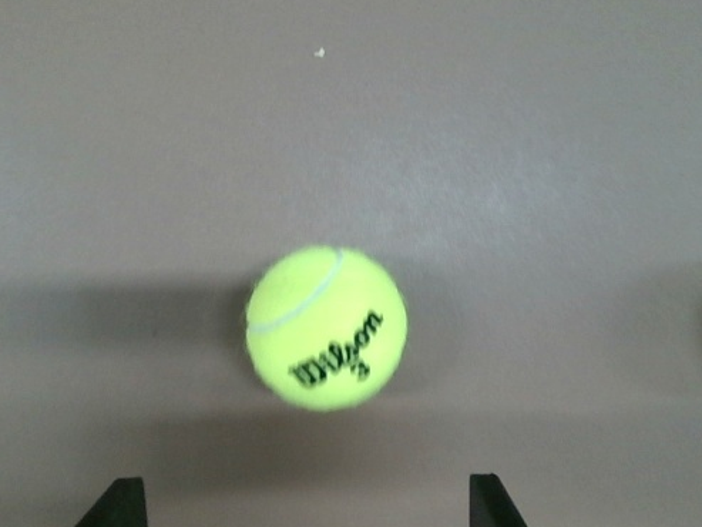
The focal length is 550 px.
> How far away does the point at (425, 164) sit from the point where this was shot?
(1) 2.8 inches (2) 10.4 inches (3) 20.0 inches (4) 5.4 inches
(2)
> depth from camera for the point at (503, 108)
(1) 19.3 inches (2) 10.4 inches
(2)
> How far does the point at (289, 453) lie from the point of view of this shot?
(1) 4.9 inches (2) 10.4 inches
(2)
